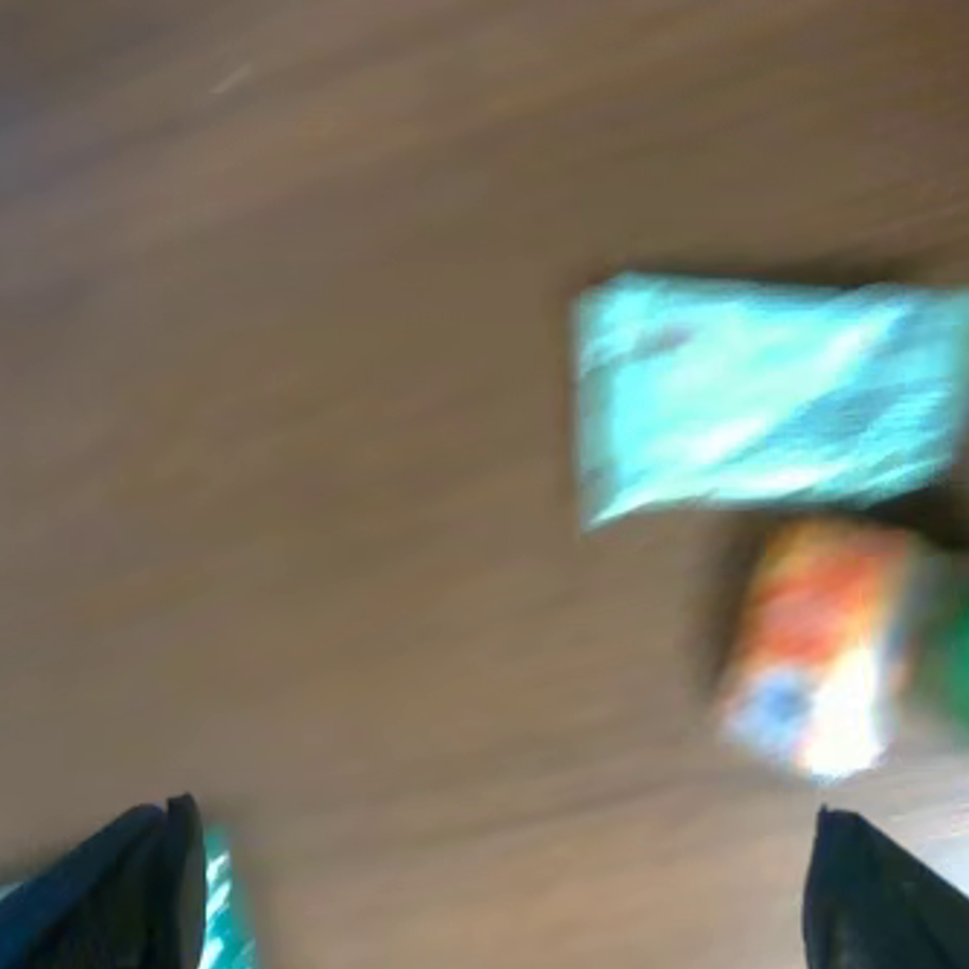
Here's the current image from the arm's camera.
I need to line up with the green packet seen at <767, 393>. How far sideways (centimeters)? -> right: 9.8cm
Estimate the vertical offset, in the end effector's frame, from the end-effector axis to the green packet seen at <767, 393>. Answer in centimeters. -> down: 2.4cm
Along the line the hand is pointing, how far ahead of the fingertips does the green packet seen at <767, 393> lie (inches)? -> 9.6in
